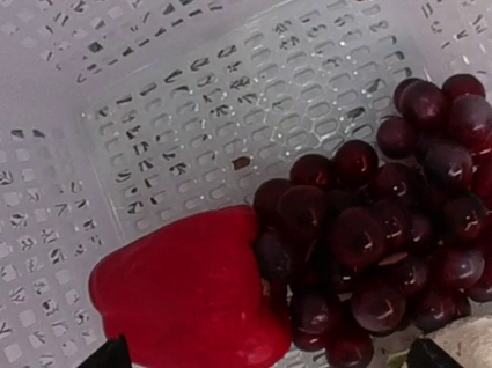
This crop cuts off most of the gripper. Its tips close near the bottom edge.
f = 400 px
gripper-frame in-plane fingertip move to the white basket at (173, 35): Left 5.1 cm, up 6.3 cm
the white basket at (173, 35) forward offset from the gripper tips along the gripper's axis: 14.5 cm
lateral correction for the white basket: Left 5.1 cm
